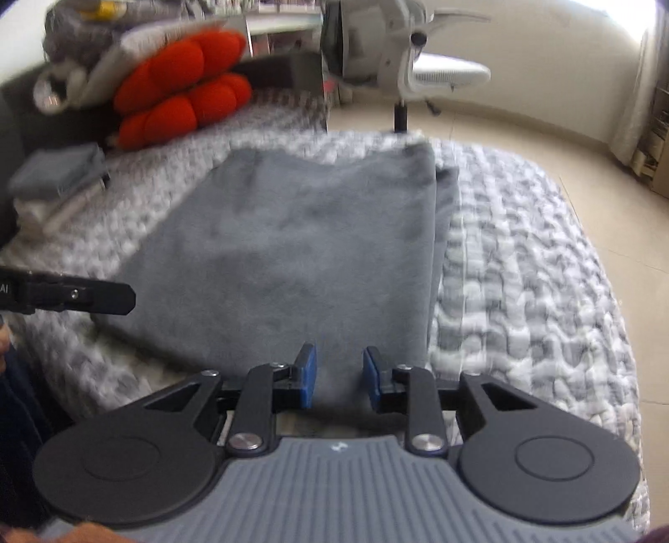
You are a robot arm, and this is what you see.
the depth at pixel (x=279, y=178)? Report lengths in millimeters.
approximately 331 millimeters
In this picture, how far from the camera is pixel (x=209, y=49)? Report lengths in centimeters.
approximately 53.4 centimeters
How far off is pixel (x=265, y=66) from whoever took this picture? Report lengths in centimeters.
approximately 69.8 centimeters
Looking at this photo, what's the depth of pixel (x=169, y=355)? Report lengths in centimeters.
approximately 18.9 centimeters
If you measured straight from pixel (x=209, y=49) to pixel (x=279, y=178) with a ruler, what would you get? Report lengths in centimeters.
approximately 52.1 centimeters
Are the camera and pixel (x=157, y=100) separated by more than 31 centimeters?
yep
